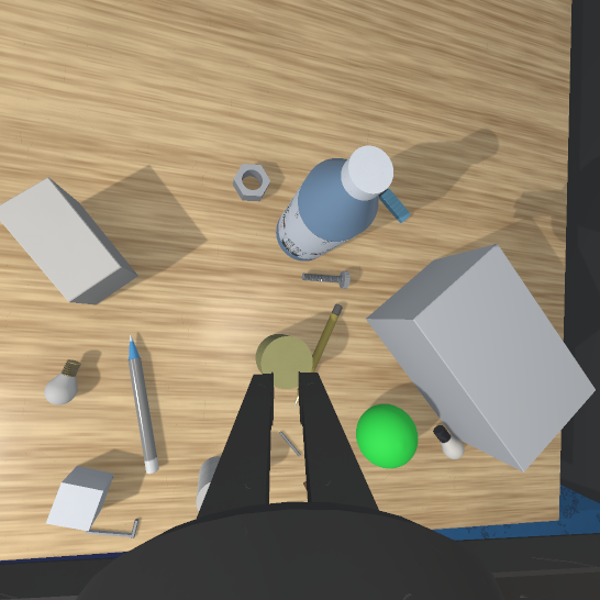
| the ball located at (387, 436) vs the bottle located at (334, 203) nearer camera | bottle |
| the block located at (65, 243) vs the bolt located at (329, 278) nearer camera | block |
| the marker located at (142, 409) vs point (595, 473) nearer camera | marker located at (142, 409) |
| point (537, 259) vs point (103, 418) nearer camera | point (103, 418) |
